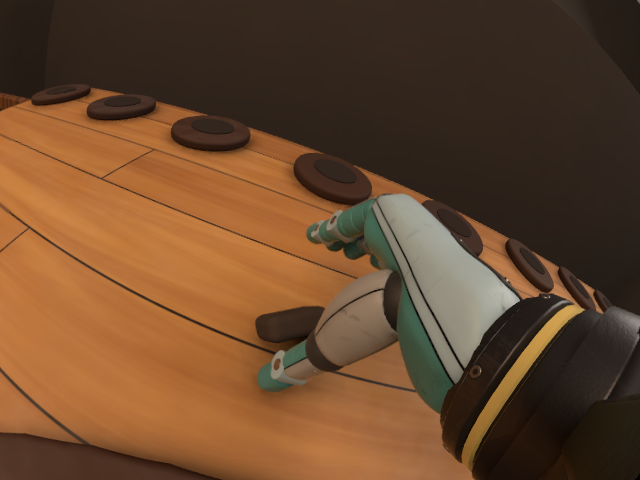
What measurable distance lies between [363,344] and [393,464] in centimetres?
11.5

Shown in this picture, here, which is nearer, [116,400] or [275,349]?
[116,400]

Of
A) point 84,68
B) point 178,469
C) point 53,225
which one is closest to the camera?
point 178,469

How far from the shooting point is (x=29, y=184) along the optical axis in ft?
0.657

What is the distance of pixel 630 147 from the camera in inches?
21.13

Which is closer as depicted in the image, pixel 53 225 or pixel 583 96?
pixel 53 225

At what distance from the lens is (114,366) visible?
0.130 metres

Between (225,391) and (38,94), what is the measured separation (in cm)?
73.8

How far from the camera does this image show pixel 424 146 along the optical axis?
0.720 meters

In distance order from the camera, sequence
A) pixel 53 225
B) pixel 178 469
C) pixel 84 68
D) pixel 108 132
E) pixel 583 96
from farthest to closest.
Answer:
pixel 84 68
pixel 583 96
pixel 108 132
pixel 53 225
pixel 178 469

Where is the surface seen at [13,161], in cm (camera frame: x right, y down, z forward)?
(-40.9, -10.5, 21.1)

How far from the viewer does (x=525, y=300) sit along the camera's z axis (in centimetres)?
6.7

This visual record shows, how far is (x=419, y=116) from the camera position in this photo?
678mm

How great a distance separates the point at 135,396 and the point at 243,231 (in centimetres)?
18.5

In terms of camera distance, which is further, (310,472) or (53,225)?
(53,225)

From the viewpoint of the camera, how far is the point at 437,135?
0.697 metres

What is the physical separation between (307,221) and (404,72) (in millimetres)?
549

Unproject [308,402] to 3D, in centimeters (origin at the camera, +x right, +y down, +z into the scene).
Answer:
(-0.7, 10.4, 16.2)

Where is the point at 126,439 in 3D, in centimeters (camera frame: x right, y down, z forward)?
(-10.3, 10.6, 10.1)

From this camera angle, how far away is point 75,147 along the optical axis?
285 millimetres

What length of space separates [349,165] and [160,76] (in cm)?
69.3

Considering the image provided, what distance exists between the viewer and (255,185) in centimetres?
35.8
